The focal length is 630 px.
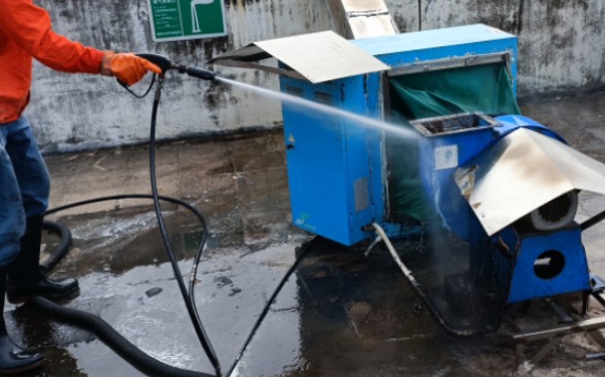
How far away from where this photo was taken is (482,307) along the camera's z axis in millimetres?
3825

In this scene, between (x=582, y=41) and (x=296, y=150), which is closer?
(x=296, y=150)

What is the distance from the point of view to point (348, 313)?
4142mm

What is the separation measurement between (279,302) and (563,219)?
1.93m

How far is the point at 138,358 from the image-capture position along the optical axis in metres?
3.79

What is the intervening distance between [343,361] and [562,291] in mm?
1312

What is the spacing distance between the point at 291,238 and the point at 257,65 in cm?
154

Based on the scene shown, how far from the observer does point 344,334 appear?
3.94 metres

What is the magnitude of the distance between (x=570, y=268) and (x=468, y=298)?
2.30 ft

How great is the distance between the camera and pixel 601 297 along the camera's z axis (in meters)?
3.67

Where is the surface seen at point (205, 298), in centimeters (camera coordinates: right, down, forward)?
(-67, 75, 445)

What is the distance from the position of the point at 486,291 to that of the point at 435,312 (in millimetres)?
341

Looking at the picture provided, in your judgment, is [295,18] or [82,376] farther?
[295,18]

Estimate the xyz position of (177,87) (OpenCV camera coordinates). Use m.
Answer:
(-1.44, -1.17, 7.30)

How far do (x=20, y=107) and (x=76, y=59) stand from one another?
1.93 ft

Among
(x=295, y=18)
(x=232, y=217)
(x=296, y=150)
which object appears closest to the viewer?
(x=296, y=150)

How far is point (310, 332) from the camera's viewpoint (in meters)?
3.99

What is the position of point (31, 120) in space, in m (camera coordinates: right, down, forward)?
(-3.03, -0.77, 7.20)

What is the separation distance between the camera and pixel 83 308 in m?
4.48

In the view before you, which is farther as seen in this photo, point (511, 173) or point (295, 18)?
point (295, 18)

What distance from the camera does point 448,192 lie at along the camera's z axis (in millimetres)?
3882

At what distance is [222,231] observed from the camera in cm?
540

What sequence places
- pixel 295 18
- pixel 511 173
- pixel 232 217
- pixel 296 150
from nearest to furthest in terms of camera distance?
pixel 511 173, pixel 296 150, pixel 232 217, pixel 295 18
